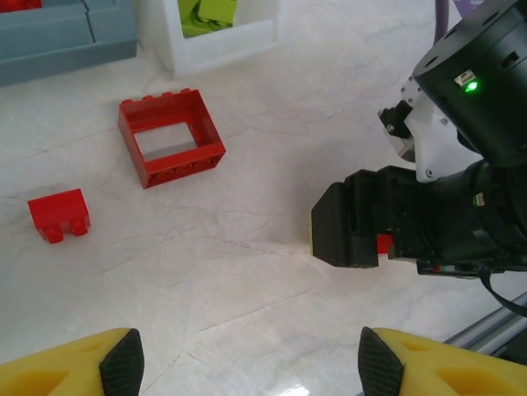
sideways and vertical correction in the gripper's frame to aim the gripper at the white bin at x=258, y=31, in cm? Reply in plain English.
To line the gripper up with the white bin at x=258, y=31 in its own frame, it should move 0.9 centimetres to the right and 7.7 centimetres up.
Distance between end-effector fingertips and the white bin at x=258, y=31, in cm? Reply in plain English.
The fingertips are 29.3 centimetres from the white bin at x=258, y=31.
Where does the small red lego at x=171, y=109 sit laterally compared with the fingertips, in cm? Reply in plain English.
6.2 centimetres to the left or so.
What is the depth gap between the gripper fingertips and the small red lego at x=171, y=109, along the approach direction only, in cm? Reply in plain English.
23.1 centimetres or so.
